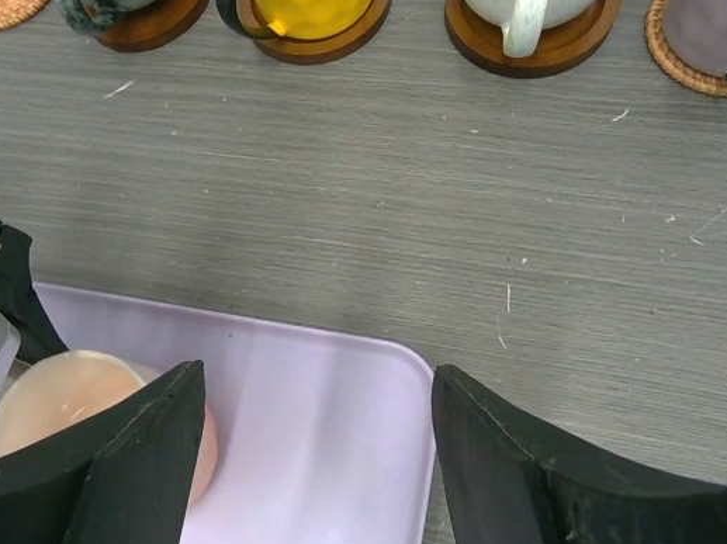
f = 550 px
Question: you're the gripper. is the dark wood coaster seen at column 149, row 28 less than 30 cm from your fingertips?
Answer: No.

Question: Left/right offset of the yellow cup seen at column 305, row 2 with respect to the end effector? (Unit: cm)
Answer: About 0.9 cm to the left, I think.

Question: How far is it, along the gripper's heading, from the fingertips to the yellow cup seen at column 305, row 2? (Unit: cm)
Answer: I'd say 28.0 cm.

